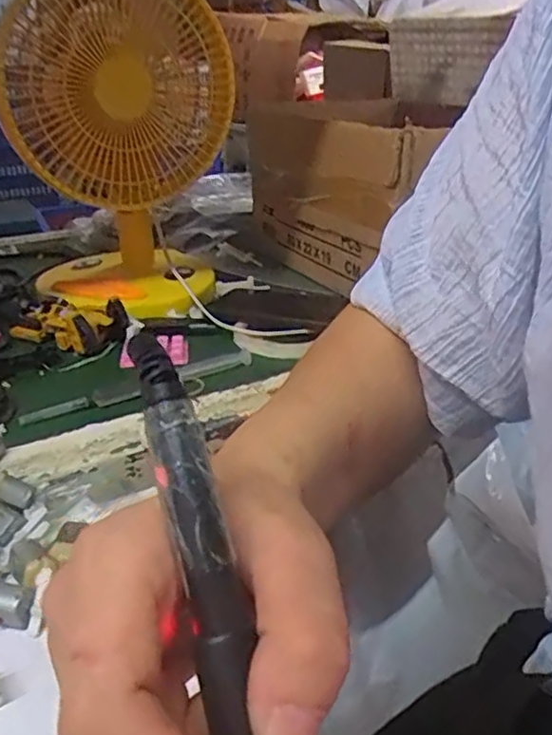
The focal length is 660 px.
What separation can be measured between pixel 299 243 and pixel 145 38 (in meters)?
0.270

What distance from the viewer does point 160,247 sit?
77.5 centimetres

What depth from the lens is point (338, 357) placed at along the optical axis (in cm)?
35.3

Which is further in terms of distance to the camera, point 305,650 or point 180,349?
point 180,349

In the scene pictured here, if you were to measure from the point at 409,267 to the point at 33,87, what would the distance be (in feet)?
1.395

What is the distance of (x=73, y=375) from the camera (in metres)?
0.561

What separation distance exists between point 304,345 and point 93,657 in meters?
0.467

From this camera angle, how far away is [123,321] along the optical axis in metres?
0.619

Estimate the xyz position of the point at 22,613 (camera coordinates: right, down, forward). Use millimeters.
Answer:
(-124, 120, 323)

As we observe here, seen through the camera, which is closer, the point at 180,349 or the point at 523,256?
the point at 523,256

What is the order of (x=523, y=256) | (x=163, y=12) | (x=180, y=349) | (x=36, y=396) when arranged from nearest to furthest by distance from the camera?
(x=523, y=256)
(x=36, y=396)
(x=180, y=349)
(x=163, y=12)

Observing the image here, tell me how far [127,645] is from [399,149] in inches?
20.79

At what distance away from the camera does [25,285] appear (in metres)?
0.734

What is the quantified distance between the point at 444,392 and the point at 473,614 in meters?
0.457

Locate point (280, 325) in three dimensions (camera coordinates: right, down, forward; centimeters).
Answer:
(0.4, -4.1, 63.6)

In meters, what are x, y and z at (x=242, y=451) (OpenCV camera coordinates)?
(-0.012, 0.031, 0.245)

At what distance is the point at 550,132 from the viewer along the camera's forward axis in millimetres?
235

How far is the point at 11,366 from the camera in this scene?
0.562m

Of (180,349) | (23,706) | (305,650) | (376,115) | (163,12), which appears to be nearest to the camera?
(305,650)

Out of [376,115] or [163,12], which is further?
[376,115]

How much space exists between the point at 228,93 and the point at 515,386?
1.525 feet

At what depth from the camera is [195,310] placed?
663mm

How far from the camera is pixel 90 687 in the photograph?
0.140 metres
